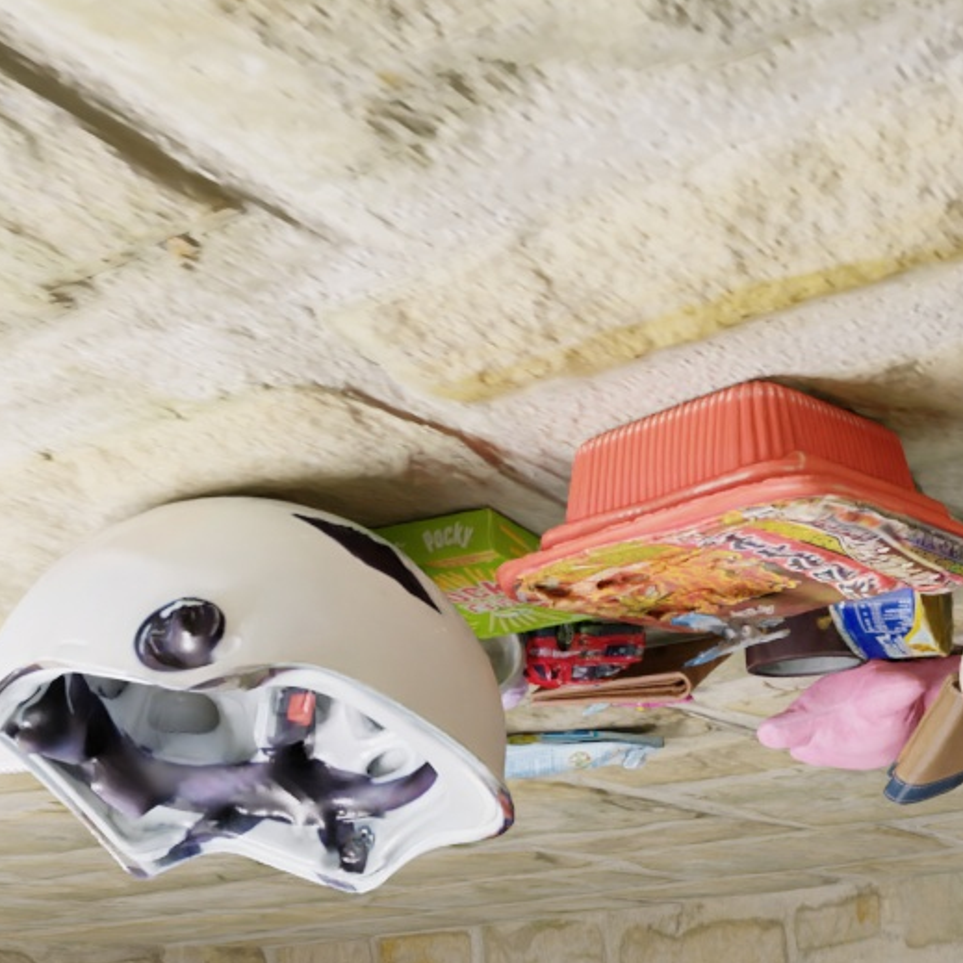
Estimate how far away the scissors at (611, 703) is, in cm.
131.0
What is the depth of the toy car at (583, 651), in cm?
104.9
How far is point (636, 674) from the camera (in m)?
1.117
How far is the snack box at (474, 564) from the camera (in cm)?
93.4
